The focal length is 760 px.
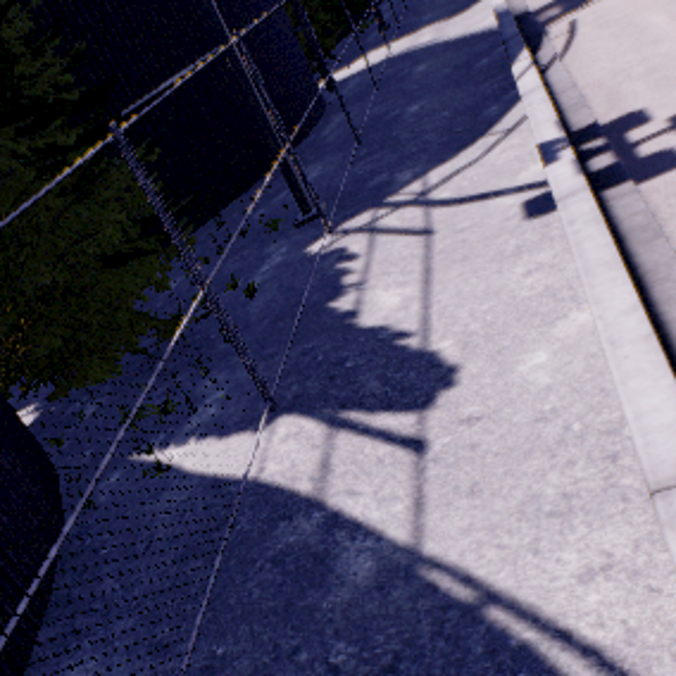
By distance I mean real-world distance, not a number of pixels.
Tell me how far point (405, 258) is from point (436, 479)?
507 cm

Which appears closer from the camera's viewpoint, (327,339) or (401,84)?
(327,339)

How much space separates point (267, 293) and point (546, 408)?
5.91m

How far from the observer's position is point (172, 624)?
5.54m

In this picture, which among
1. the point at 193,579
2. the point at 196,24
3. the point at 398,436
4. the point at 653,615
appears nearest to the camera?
the point at 653,615

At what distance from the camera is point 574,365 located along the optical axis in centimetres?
702

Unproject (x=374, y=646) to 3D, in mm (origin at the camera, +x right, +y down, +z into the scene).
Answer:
(252, 2047, 4900)

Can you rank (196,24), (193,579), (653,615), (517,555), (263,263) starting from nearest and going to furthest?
(653,615), (517,555), (193,579), (263,263), (196,24)

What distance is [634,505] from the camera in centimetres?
524

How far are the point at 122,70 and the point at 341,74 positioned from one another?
12.6m

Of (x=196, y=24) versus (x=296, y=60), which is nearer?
(x=196, y=24)

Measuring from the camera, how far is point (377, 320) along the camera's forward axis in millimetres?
9423

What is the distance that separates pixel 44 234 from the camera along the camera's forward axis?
33.8 feet

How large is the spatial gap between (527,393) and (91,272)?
6464 mm

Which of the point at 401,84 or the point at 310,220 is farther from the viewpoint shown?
the point at 401,84

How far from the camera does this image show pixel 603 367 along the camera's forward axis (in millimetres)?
6807

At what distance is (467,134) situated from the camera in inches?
588

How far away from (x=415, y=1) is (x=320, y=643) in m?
35.5

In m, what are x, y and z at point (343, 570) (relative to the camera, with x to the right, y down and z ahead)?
(0.04, 1.74, 5.60)

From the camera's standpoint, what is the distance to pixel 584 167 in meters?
10.2

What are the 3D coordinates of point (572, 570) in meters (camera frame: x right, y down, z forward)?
(1.44, 1.48, 4.94)

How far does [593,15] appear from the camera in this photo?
1728cm

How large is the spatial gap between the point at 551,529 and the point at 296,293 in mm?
6406
